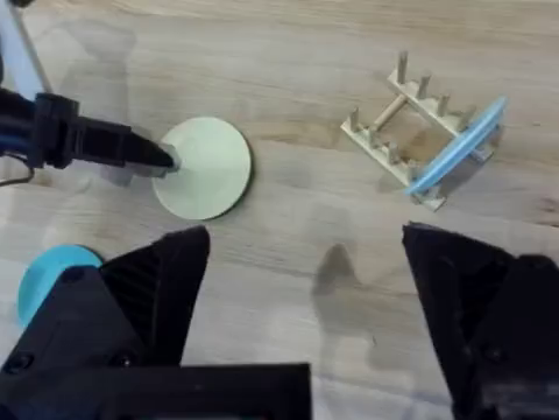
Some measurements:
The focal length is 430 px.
From the viewpoint of this shot, is pixel (44, 58) under 100 centimetres away? Reply YES or NO. Answer: YES
Tell me how far into the scene pixel (317, 124) sits, measured from the camera. Report lengths in cm. Tell me briefly. Answer: 45.3 centimetres or so.
What is the direct line distance between pixel (317, 124) and pixel (138, 176)? Report lengths in cm. Tell me briefly. Answer: Around 21.3 centimetres, point to point.
Which is the more faraway one, pixel (138, 176) or pixel (426, 372)? Tell me briefly. Answer: Probably pixel (138, 176).
